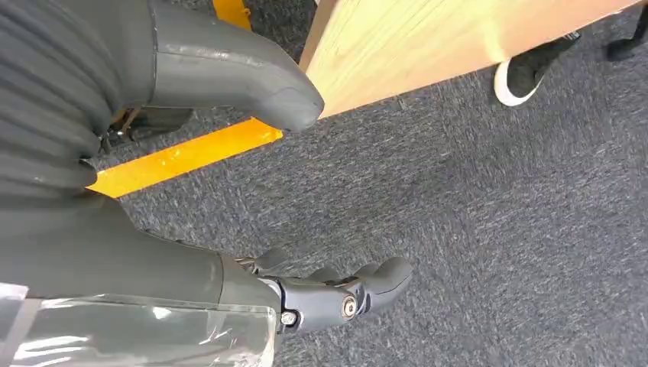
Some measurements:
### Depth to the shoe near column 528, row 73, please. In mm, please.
751 mm

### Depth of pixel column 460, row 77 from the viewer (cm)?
79.0 cm

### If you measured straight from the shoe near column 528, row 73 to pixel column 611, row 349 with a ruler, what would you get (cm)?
79.6 cm

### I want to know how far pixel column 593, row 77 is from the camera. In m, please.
0.853 m

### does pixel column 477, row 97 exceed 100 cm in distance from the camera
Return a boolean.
False

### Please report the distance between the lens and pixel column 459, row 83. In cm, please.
79.1 cm

